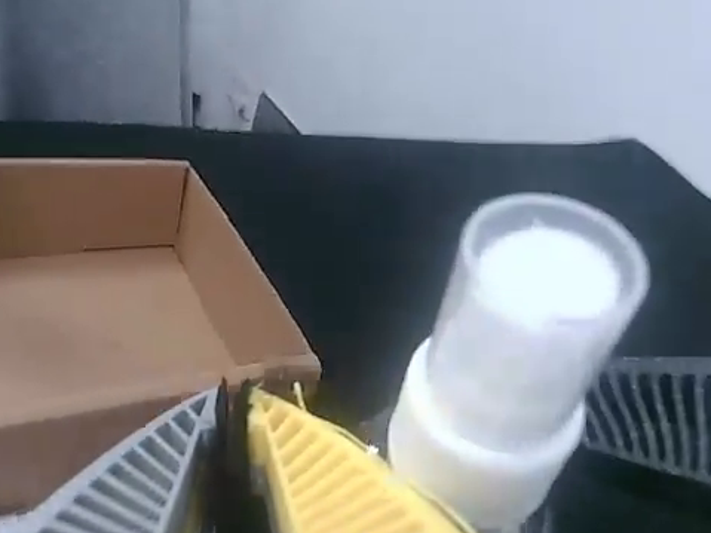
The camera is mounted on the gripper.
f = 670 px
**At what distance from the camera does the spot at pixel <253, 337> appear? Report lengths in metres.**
That's 0.292 m.

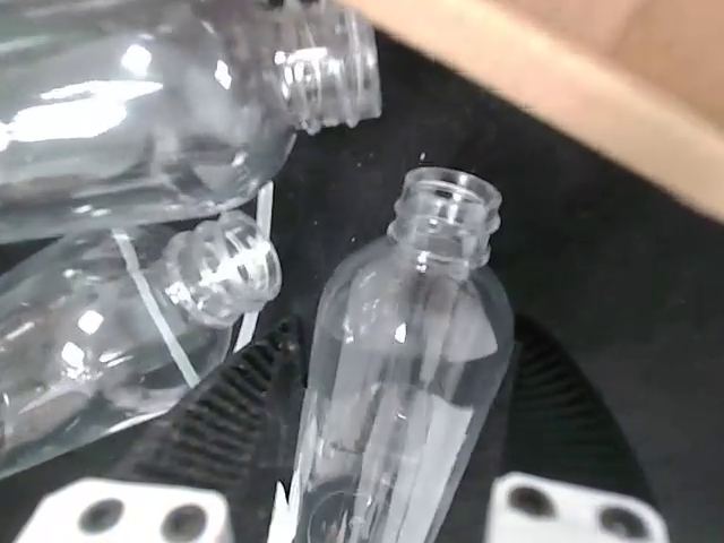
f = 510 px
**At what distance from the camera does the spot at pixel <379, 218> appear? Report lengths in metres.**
That's 0.116 m.

